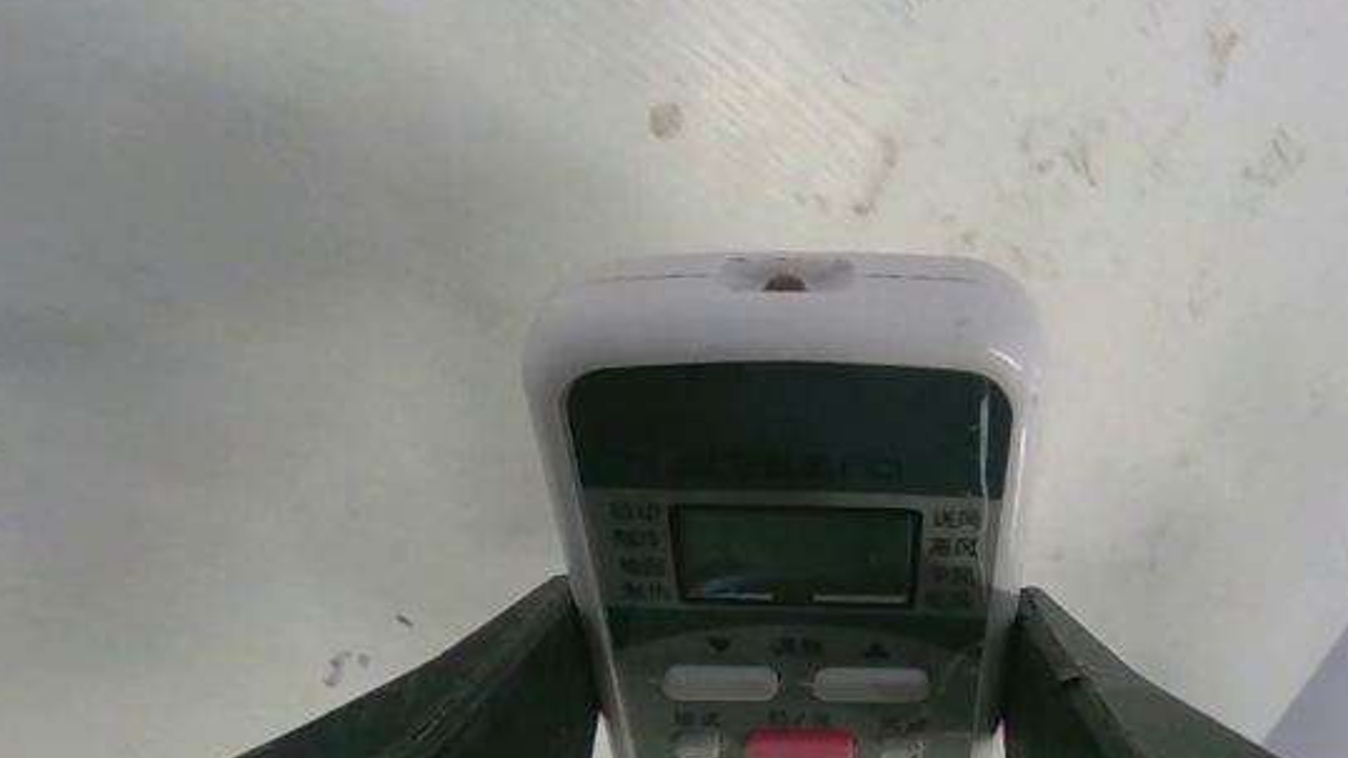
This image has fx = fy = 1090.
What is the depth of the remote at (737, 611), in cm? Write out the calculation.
Actual span ≈ 5.1 cm
Edge pixels: (581, 611), (1014, 611)
Span in the image = 1014 - 581 = 433 px
Distance = focal length * actual span / span in the image = 1090 * 5.1 / 433 = 12.8 cm
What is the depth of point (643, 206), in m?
0.214
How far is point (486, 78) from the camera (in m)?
0.181
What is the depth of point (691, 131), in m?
0.212
